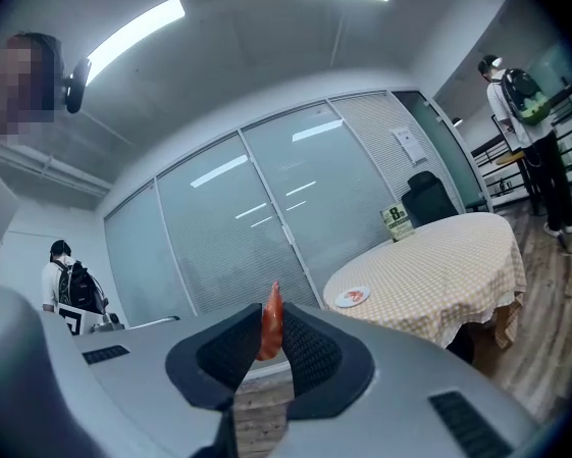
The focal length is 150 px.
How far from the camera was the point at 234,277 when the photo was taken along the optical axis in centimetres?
125.1

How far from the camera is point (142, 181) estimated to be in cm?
133.5

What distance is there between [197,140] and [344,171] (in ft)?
5.218

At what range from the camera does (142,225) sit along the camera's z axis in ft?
4.193

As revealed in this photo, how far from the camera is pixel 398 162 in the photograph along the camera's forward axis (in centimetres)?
140.7

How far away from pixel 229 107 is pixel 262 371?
285.1cm

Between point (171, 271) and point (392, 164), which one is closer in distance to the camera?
point (171, 271)

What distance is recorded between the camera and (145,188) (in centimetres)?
133.2

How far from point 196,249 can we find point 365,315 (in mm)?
1367

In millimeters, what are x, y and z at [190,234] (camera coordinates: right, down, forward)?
(-897, 49, 1286)

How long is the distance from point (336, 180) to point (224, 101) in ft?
5.338

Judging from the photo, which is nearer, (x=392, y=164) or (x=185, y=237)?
(x=185, y=237)

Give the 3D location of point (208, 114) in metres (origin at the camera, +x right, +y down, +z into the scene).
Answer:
(-0.892, -1.368, 1.443)

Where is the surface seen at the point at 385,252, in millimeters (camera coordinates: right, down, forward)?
(655, 152, 923)

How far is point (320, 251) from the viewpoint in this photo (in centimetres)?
129.9

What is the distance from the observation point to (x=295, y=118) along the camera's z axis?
146.5 cm

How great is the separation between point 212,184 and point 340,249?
1321 mm

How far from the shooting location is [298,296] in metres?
1.246

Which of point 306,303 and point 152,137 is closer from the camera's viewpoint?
point 306,303

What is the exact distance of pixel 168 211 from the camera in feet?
4.288

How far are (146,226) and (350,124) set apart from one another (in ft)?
8.144
